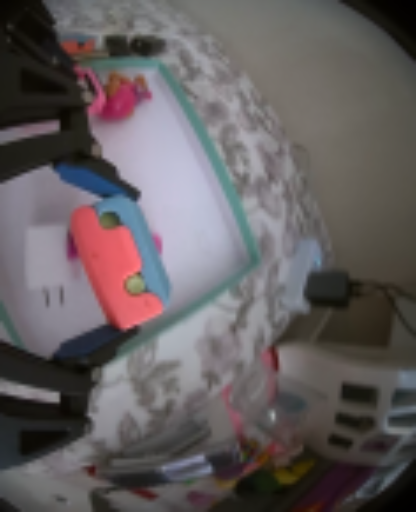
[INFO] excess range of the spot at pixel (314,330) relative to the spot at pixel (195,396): 15.6 centimetres
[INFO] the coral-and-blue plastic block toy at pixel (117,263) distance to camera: 9.4 centimetres
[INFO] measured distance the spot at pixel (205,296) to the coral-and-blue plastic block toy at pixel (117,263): 10.4 centimetres
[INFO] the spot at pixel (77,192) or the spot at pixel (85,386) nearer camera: The spot at pixel (85,386)
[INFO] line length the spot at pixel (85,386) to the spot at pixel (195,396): 17.0 centimetres
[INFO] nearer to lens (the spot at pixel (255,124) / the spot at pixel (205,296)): The spot at pixel (205,296)
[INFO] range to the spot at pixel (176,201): 19.4 centimetres
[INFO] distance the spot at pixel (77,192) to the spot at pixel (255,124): 31.4 centimetres
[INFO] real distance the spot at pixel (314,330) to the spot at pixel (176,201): 35.2 centimetres
